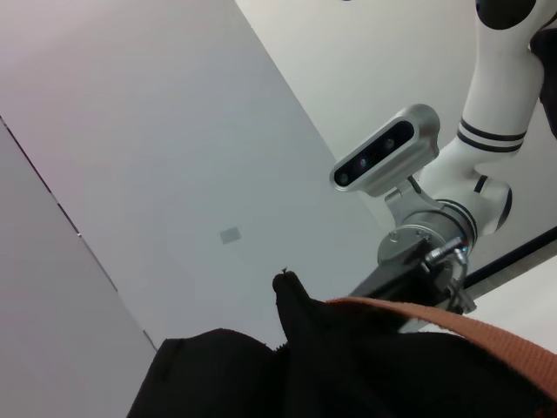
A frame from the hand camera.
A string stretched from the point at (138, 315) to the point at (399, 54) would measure 1202 mm.
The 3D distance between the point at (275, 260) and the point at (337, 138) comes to 936 mm.
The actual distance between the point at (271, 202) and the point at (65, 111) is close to 349 mm.
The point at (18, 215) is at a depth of 761 mm.
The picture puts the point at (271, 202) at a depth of 840 mm.
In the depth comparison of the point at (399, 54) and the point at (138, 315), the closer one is the point at (138, 315).
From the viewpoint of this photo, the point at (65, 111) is 831 mm away.
